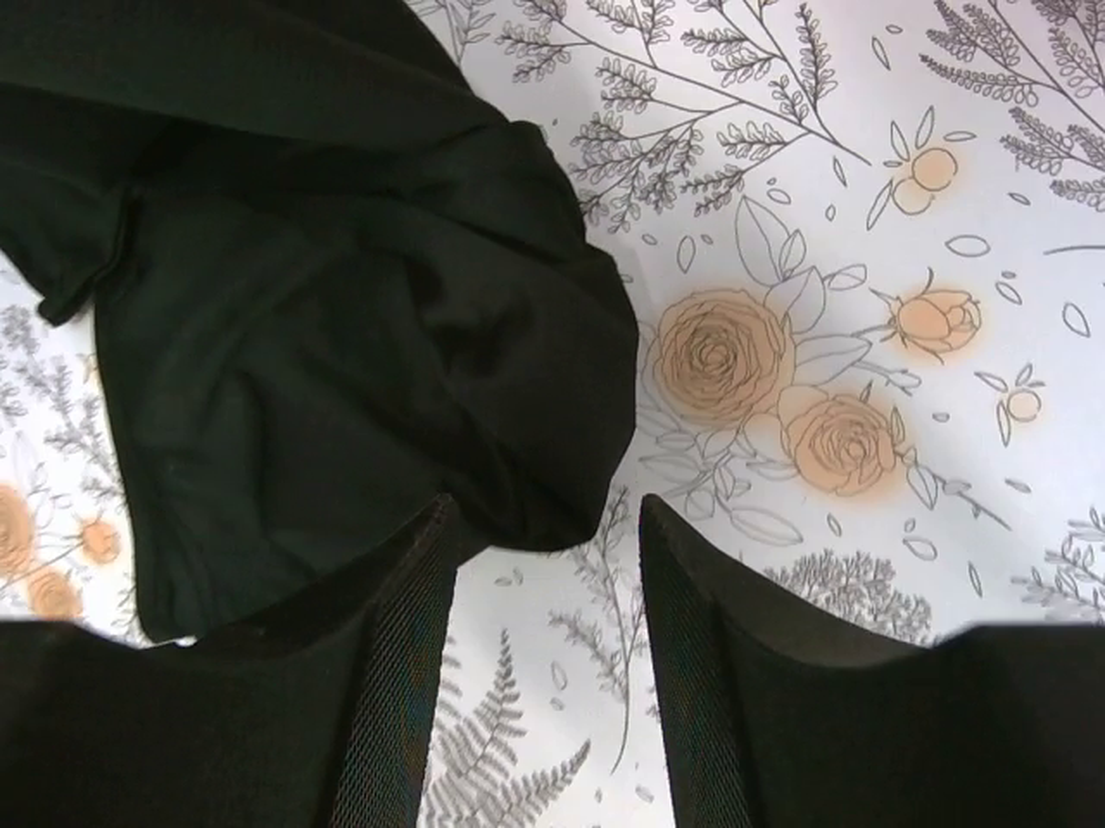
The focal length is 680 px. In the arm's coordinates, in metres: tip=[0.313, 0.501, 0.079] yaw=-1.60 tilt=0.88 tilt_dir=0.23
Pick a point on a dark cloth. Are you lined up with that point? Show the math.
Dark cloth: pixel (363, 314)
Going straight down, the gripper lands at: (584, 490)
Error right in the image ≈ -0.074 m
Error up in the image ≈ 0.051 m
Image right, in the arm's axes = (cos(yaw), sin(yaw)) = (cos(-1.60), sin(-1.60)) = (-0.029, -1.000)
Image up, in the arm's axes = (-sin(yaw), cos(yaw)) = (1.000, -0.029)
Move = error right × image right + error up × image up = -0.074 × (-0.029, -1.000) + 0.051 × (1.000, -0.029) = (0.053, 0.073) m
New position = tip + move = (0.313, 0.501) + (0.053, 0.073) = (0.366, 0.574) m
Distance to move = √(0.053² + 0.073²) = 0.090 m
Lined up (within 0.02 m)? 0.090 ≥ 0.02, so no
